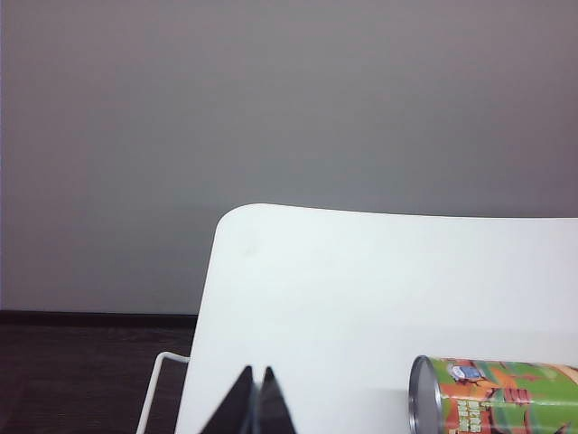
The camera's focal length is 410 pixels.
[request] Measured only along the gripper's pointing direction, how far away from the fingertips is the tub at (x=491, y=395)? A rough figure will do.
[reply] 10 cm
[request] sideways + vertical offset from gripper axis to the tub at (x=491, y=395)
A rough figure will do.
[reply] 12 cm right, 13 cm down
